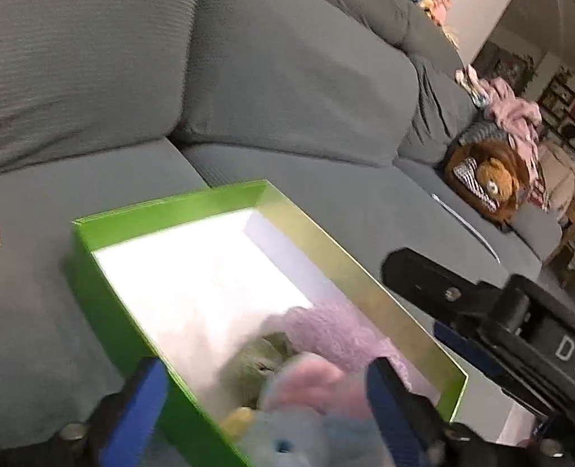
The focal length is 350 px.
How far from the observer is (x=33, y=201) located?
28.7cm

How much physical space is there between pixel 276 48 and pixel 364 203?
0.306 metres

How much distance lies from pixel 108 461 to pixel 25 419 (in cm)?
16.0

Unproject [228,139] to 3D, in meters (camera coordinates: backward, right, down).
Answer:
(-0.551, -0.095, -0.155)

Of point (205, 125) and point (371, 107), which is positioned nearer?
point (205, 125)

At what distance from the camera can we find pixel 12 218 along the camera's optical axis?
0.259m

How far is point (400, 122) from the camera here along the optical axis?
32.87 inches

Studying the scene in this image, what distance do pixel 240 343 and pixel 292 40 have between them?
0.476 m

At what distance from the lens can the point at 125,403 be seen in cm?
7.9

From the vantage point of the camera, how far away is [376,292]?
0.955 feet

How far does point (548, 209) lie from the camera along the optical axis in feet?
3.896

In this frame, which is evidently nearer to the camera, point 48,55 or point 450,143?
point 48,55

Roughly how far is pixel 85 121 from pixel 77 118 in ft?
0.043

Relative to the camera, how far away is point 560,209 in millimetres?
2284

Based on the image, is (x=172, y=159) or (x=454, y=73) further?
(x=454, y=73)

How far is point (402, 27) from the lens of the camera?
864 millimetres

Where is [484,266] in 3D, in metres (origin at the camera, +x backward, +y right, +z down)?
(-0.684, 0.442, 0.061)

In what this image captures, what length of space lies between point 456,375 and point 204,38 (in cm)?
51.6

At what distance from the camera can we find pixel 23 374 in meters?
0.167

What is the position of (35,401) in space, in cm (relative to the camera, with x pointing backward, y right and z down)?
(-15.8, -16.1, 10.3)

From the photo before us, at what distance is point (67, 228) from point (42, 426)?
189 millimetres

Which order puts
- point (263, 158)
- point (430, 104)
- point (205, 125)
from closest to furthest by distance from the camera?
point (205, 125)
point (263, 158)
point (430, 104)

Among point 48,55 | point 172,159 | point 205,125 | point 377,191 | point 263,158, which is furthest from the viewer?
point 377,191
